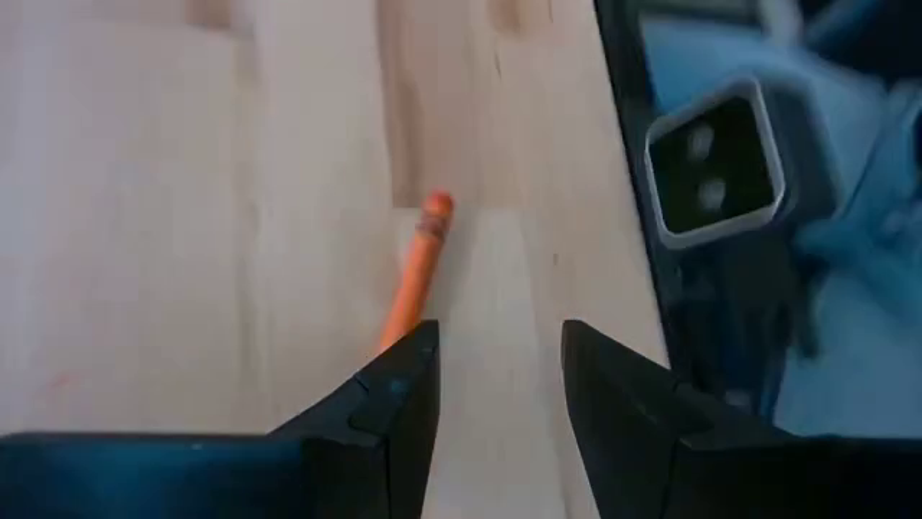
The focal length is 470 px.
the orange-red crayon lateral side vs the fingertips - Left
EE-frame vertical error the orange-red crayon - 0.7 in up
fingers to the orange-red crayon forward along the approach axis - 1.6 in
